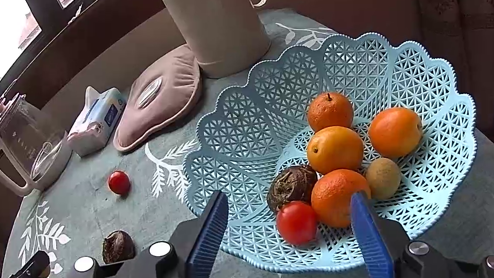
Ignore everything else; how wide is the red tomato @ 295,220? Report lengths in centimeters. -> About 2.6 centimeters.
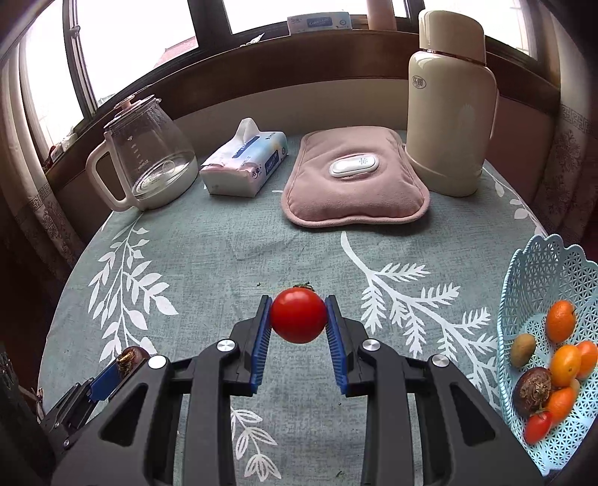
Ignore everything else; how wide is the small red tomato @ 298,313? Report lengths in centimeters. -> About 2.8 centimeters.
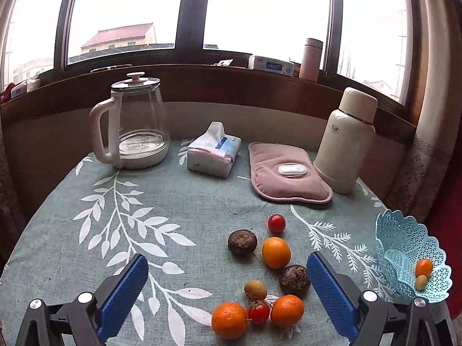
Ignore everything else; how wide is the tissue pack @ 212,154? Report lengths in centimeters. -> About 9.9 centimeters.
